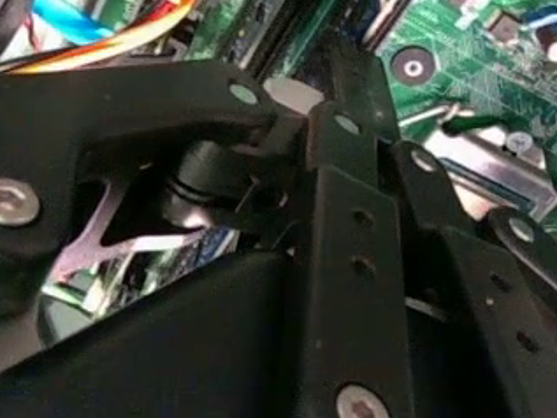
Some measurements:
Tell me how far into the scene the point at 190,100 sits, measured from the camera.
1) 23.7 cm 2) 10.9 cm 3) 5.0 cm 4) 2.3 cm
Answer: 2) 10.9 cm
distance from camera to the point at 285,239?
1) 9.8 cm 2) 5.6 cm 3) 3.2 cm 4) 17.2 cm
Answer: 1) 9.8 cm
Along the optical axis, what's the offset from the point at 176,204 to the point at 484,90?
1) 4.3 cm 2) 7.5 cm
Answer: 2) 7.5 cm
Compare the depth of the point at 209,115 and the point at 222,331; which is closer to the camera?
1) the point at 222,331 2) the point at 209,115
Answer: 1) the point at 222,331
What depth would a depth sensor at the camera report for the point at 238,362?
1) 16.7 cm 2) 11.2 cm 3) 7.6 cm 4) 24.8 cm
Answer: 3) 7.6 cm
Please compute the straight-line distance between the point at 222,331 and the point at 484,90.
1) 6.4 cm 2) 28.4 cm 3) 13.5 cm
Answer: 3) 13.5 cm
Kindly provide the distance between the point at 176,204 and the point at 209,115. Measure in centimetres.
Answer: 1.6 cm
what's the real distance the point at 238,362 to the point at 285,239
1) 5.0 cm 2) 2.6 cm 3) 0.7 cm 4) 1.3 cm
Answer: 2) 2.6 cm
